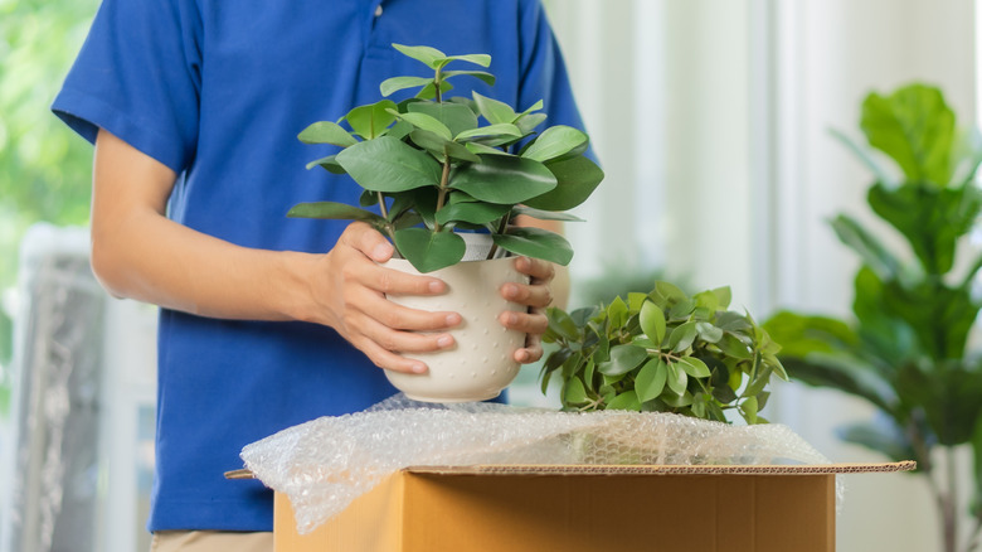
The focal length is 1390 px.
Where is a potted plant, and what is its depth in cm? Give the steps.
Position in the image: (457, 203)
Endpoints: (424, 47), (495, 395)
Apparent span = sqrt((495 - 424)^2 + (395 - 47)^2) = 355 px
True span: about 29.3 cm
Distance = focal length * true span / apparent span = 1390 * 29.3 / 355 = 114.7 cm
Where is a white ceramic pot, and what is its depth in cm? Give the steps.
Position in the image: (471, 337)
Endpoints: (451, 401), (482, 236)
Apparent span = sqrt((482 - 451)^2 + (401 - 236)^2) = 168 px
True span: about 14.1 cm
Distance = focal length * true span / apparent span = 1390 * 14.1 / 168 = 116.7 cm
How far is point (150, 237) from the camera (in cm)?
137.5
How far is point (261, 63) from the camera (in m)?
1.50
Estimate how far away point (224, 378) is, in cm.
147.6
